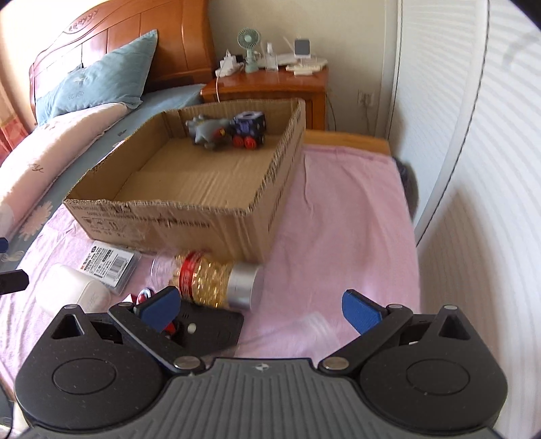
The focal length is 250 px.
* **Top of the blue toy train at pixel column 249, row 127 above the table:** 6.6 cm
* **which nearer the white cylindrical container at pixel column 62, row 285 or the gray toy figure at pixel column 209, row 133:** the white cylindrical container
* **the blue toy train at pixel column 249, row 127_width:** 4.7 cm
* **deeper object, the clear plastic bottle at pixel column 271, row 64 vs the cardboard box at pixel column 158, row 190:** the clear plastic bottle
